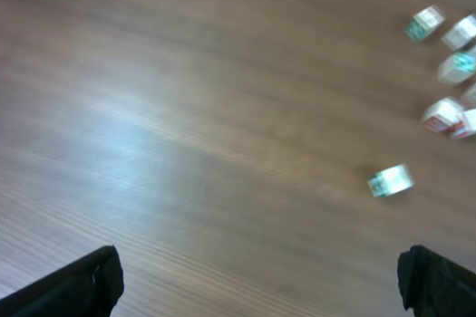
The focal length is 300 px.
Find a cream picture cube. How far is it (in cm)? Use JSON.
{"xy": [469, 27], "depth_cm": 43.7}
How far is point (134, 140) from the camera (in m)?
0.370
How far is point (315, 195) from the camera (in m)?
0.371
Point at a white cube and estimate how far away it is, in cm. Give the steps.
Pixel: (475, 121)
Edges: (466, 110), (473, 134)
Size in the image = √((473 - 466)² + (134 - 110)²) = 25 px
Physical size ≈ 3.3 cm
Distance from the camera = focal length · physical size / size in the image = 300 · 3.3 / 25 = 39.6 cm
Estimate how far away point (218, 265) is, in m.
0.337
